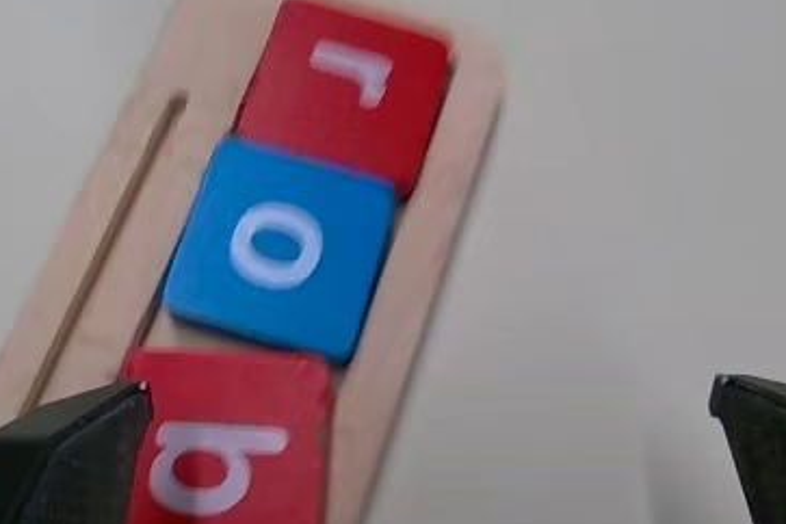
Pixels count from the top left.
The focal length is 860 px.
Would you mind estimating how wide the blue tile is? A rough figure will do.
Maybe 3 cm.
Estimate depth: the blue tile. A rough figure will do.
14 cm.
